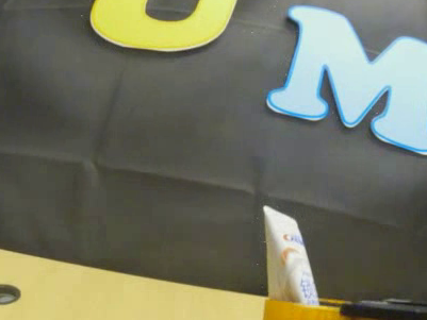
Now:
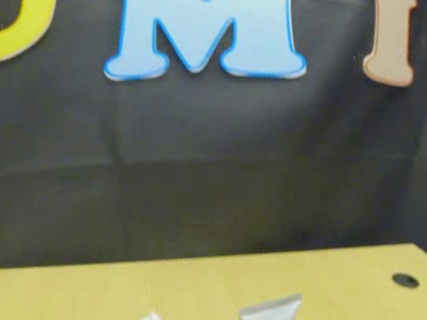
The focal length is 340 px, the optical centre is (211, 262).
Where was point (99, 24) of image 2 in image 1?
[268, 50]
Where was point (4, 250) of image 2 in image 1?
[98, 249]
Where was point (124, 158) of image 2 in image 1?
[264, 190]
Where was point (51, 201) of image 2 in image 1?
[175, 211]
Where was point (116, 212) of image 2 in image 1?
[239, 239]
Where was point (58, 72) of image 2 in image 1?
[225, 86]
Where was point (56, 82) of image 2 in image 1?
[221, 95]
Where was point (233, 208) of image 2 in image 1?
[342, 259]
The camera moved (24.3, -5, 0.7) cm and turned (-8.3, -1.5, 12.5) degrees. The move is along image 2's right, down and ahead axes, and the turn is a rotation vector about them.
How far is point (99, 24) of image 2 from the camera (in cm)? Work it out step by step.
In image 1: (268, 50)
Lens distortion: too large to triangulate
Depth ~ 47.0 cm
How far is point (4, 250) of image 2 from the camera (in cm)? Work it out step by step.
In image 1: (98, 249)
Lens distortion: too large to triangulate
Depth ~ 67.9 cm
